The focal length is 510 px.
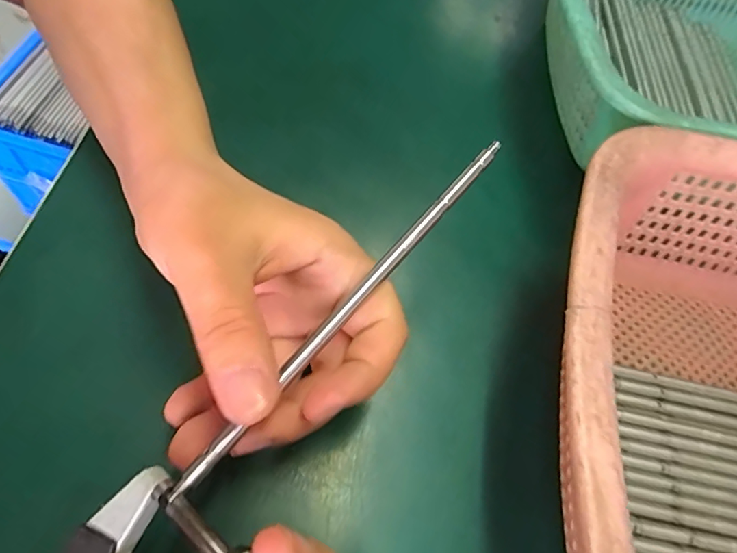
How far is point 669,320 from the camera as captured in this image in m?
0.25

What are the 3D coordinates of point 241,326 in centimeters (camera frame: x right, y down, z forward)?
(-3.7, 1.4, 14.6)

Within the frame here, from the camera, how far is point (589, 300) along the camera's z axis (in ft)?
0.54

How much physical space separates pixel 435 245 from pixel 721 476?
161 mm

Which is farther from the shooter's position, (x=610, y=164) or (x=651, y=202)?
(x=651, y=202)

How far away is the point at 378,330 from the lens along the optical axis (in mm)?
170

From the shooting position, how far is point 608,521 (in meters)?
0.13

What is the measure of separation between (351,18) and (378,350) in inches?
17.34

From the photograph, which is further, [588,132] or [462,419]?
[588,132]

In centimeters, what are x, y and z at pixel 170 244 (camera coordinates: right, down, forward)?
(-6.0, -1.0, 15.5)

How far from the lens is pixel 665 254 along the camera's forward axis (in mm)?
256

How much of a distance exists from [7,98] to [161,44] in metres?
0.72

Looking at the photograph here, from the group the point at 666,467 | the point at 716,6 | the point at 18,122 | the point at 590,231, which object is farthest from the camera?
the point at 18,122

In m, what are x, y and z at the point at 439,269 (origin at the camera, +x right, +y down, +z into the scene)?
(0.037, -0.003, 0.265)

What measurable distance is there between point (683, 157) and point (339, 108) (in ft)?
1.36

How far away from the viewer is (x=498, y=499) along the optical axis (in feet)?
0.67

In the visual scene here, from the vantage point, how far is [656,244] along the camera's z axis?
251 mm

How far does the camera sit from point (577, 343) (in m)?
0.16

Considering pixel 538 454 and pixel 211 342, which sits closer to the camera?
pixel 211 342

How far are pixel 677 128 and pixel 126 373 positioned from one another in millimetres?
261

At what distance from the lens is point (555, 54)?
12.30 inches

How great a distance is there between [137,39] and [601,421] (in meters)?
0.23

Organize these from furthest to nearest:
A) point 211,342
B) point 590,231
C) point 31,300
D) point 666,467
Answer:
point 31,300
point 666,467
point 590,231
point 211,342
